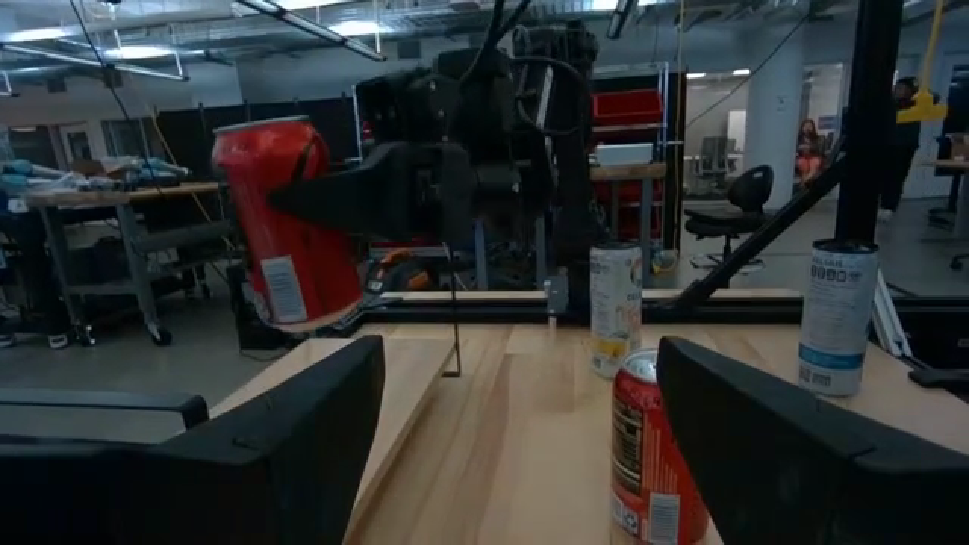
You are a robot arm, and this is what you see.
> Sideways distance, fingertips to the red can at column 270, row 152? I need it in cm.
Left: 12.8 cm
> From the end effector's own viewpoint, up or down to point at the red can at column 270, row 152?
Up
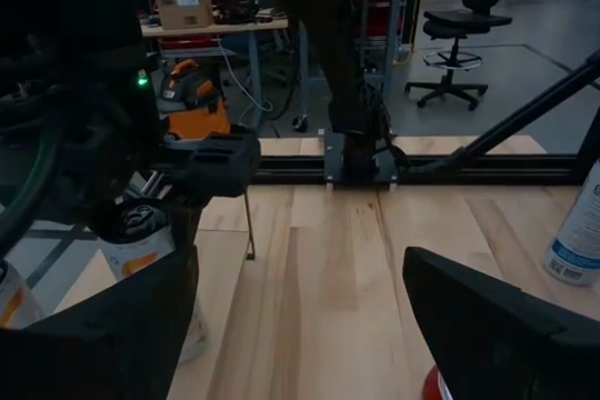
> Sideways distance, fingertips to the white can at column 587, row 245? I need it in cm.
Right: 33.0 cm
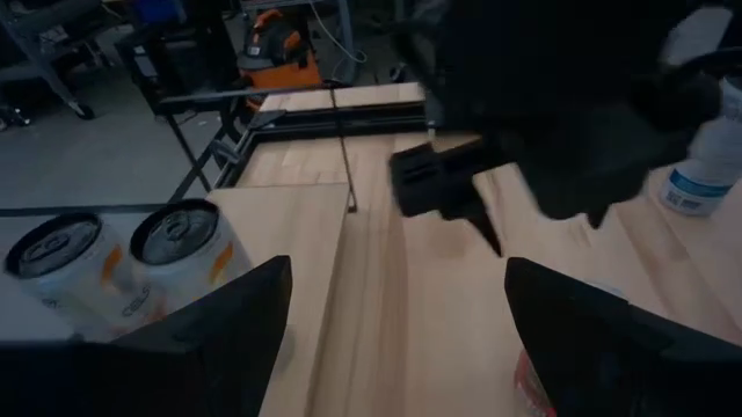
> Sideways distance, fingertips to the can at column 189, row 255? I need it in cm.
Left: 11.2 cm
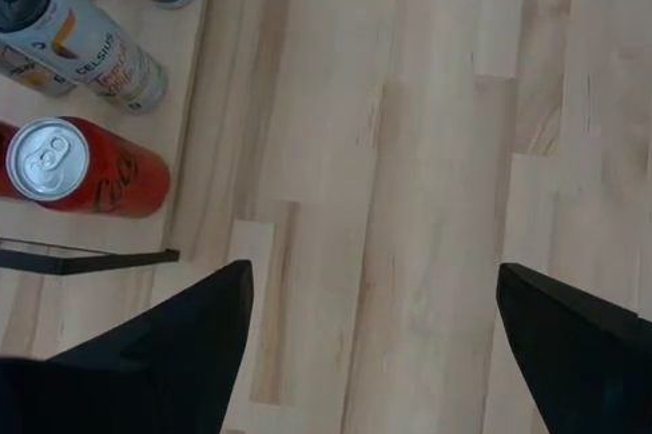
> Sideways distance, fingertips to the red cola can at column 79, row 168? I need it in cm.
Left: 18.1 cm
